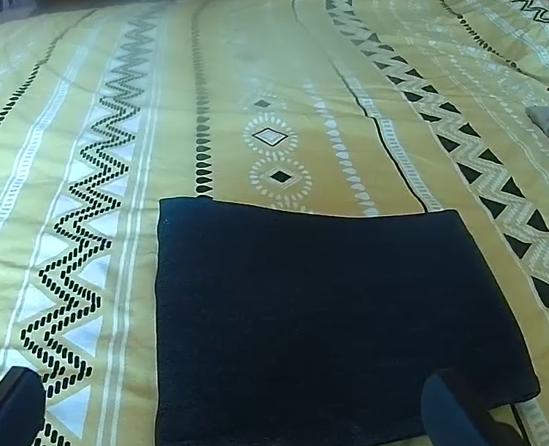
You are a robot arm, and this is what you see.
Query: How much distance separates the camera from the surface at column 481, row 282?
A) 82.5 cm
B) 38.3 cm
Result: B
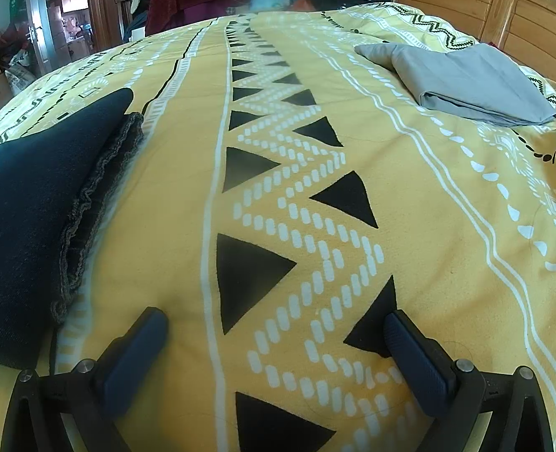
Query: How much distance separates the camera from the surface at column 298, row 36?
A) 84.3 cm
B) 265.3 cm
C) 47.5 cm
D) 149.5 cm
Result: C
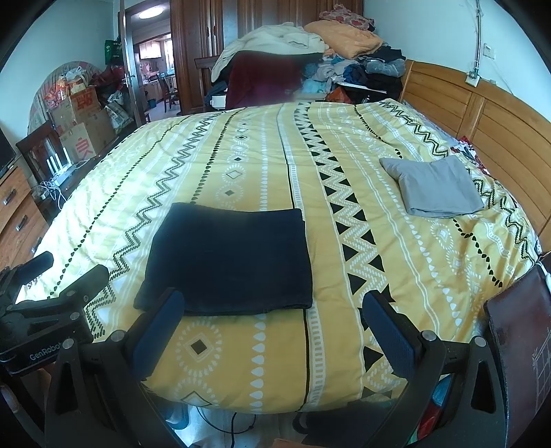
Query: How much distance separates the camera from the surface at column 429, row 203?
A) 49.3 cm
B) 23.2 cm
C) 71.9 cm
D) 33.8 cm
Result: A
